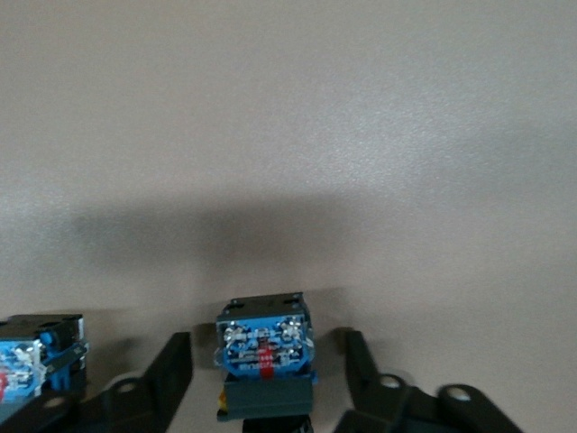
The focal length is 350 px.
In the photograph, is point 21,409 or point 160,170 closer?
point 21,409

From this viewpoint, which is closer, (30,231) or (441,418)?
(441,418)

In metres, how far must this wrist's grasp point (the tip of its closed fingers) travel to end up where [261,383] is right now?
0.03

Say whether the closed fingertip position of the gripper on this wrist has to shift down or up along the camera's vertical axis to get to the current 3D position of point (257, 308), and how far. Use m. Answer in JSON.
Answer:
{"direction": "up", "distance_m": 0.023}

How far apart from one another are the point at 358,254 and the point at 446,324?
0.05 m

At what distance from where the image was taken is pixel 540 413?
156 mm

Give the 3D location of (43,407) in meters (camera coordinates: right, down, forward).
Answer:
(-0.070, 0.054, 0.099)

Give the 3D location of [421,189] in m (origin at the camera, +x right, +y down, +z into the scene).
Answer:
(0.056, -0.012, 0.149)

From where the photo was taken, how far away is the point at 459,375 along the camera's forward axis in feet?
0.51

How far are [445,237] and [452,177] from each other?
0.086ft

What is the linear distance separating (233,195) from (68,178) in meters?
0.07

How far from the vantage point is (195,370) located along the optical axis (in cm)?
15.9

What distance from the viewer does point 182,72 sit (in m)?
0.15

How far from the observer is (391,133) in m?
0.15

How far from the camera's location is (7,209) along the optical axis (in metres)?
0.15

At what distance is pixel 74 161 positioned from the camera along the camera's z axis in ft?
0.50

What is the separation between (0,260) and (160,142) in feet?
0.30

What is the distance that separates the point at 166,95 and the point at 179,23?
0.03 metres

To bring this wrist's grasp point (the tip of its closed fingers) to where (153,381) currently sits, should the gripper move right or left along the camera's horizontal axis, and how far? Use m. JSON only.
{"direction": "left", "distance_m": 0.035}

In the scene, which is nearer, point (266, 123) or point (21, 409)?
point (21, 409)

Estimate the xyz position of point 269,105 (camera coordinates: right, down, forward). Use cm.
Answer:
(-0.9, -4.8, 14.8)

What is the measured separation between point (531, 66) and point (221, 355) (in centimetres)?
17.2

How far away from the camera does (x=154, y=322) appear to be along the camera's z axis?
6.19 inches

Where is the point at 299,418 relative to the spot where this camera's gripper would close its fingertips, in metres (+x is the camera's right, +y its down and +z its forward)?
(0.014, 0.020, -0.026)

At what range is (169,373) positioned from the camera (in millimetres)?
127
